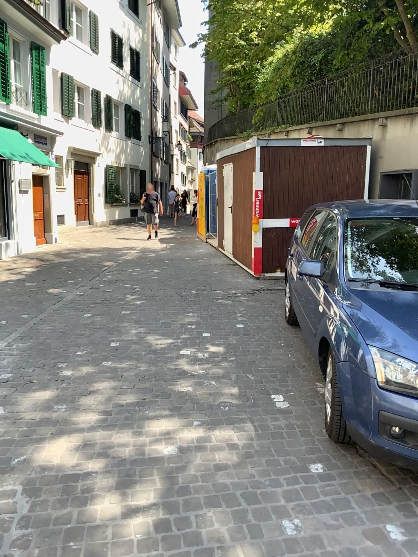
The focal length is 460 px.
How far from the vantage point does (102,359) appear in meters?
4.41

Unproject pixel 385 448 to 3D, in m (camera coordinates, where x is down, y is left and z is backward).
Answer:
(0.87, -0.89, -2.35)

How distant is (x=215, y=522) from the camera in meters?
2.20

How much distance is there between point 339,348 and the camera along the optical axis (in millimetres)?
2553

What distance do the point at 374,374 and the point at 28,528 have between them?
6.00ft

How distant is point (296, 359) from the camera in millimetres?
4355

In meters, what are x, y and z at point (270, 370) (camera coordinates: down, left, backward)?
(0.82, -0.53, -4.09)

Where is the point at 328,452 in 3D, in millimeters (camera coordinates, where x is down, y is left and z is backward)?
(1051, -710, -2771)

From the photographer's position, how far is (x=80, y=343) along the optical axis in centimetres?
486

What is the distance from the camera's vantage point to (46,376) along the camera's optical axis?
3.99 metres

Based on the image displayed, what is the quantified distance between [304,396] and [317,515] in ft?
4.40

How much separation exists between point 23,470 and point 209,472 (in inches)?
41.2

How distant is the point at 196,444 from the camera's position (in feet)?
9.42

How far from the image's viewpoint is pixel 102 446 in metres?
2.85

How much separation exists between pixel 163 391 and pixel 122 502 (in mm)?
1348

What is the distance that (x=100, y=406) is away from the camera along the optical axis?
3.39m

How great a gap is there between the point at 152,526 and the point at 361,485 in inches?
44.0
